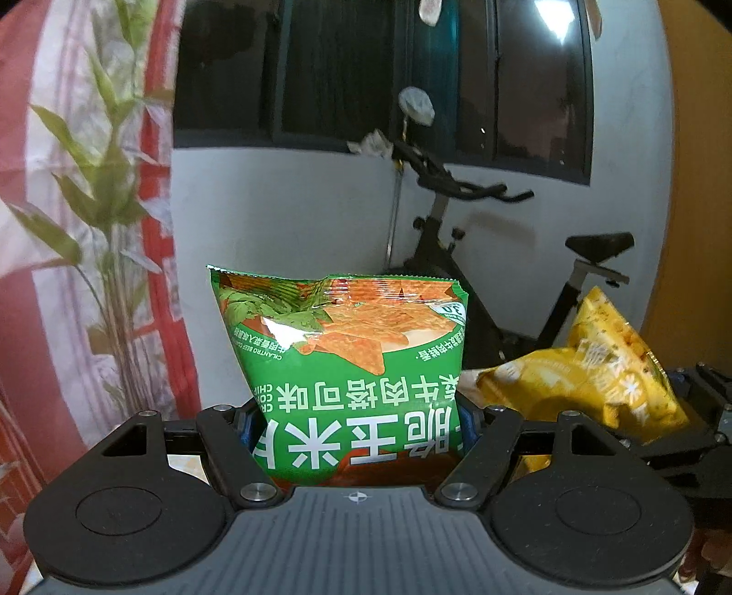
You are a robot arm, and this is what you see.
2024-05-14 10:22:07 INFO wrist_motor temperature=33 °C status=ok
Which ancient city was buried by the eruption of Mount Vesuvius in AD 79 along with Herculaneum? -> Pompeii was buried by that eruption.
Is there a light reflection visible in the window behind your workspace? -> Yes, a bright white reflection shows near the top of the dark window.
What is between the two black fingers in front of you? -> A green snack bag with white Chinese lettering is between them.
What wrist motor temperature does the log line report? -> The log reports a wrist motor temperature of 33 °C.
delta depth the exercise bike at 440,258 vs the green corn chip bag at 347,366 (centimeters)? Return JSON. -> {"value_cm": 115.0}
Please tell me the depth of the green plant at 92,182 as seen from the camera. Give it in centimeters. Return JSON. -> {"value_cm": 38.7}
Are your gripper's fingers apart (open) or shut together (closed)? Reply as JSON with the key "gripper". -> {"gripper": "open"}
